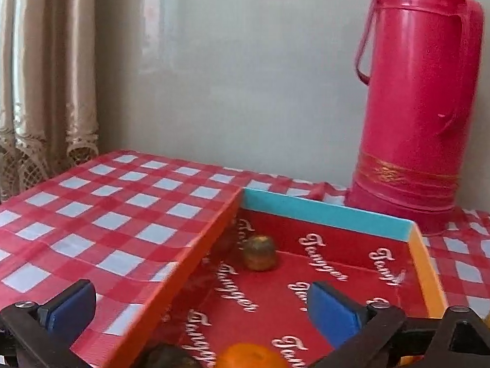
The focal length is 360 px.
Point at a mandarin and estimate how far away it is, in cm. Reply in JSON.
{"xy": [244, 362], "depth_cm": 16.8}
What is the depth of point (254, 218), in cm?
33.1
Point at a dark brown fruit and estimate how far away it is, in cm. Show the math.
Location: (260, 257)
Endpoints: (256, 234), (262, 270)
Size in pixels = sqrt((262 - 256)^2 + (270 - 234)^2) = 36 px
Real size ≈ 3.1 cm
Depth = focal length * real size / size in pixels = 360 * 3.1 / 36 = 31.0 cm
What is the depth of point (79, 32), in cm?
54.7
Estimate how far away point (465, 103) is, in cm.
29.8
